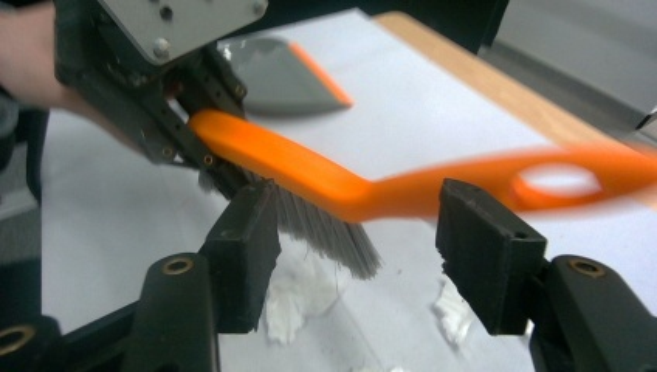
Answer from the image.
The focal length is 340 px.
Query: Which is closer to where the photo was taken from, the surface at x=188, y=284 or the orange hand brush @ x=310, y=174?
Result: the surface at x=188, y=284
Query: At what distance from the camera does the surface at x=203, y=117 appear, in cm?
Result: 19.4 cm
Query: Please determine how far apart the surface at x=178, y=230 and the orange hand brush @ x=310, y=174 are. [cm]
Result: 18.8 cm
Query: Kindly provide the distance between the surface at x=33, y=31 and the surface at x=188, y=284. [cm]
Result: 16.9 cm
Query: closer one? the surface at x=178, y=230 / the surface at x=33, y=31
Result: the surface at x=33, y=31
